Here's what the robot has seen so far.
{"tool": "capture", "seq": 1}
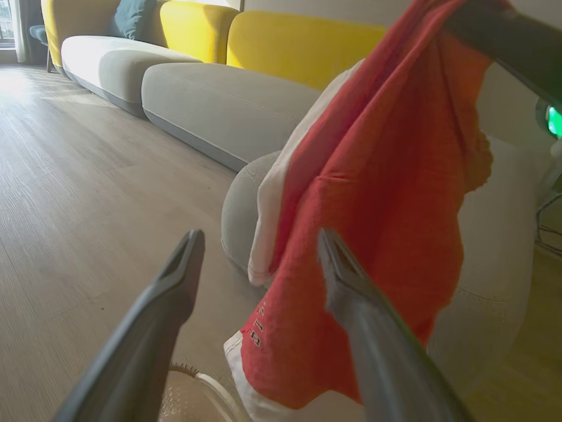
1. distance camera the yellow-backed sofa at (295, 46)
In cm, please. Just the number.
140.6
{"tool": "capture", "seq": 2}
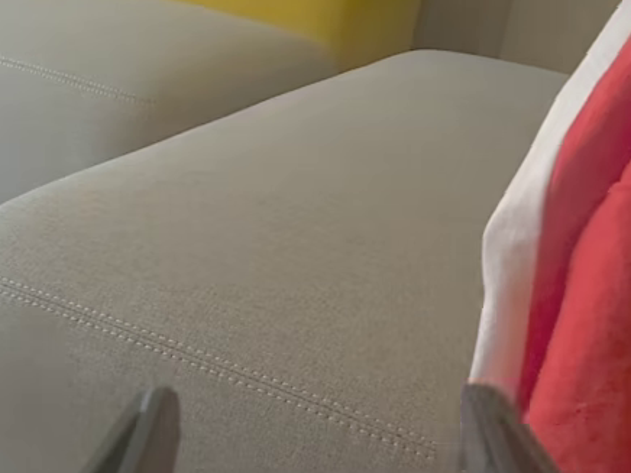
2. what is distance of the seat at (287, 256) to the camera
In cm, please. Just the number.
49.9
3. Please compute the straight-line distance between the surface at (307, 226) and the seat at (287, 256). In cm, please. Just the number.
4.9
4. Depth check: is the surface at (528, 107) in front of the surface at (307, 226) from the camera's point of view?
Nope.
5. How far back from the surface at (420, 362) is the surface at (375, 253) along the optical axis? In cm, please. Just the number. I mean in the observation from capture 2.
10.3
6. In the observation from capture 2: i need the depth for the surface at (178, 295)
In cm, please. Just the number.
46.5
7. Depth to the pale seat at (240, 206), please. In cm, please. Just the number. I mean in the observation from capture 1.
61.3
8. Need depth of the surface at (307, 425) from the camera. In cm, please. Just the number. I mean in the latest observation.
40.1
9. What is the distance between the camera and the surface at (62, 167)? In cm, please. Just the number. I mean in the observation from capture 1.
108.1
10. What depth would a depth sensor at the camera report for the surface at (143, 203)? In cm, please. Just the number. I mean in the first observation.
98.0
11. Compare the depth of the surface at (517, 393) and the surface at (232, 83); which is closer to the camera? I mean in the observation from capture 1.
surface at (517, 393)
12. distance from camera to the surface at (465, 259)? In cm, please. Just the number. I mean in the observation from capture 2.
52.3
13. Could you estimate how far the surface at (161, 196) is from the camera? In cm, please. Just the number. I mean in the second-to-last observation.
103.2
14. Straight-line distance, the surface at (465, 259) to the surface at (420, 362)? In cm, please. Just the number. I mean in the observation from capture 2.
13.5
